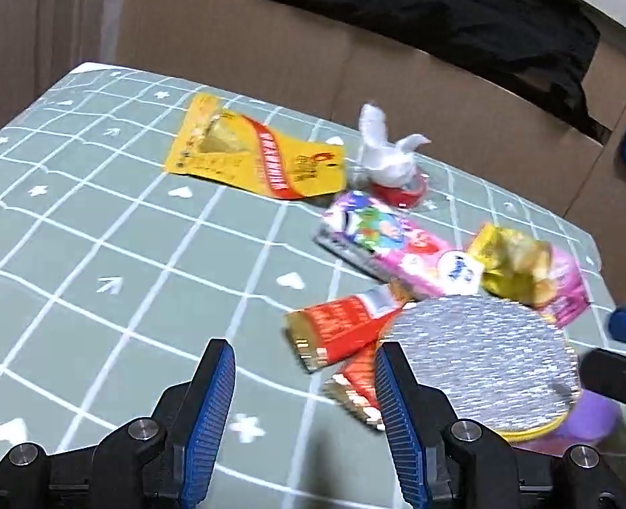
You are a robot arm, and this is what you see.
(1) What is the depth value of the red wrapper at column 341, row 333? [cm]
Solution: 20.8
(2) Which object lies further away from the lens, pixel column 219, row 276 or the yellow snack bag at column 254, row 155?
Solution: yellow snack bag at column 254, row 155
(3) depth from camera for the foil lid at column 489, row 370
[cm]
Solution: 17.4
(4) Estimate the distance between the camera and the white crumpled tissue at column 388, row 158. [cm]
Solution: 30.5
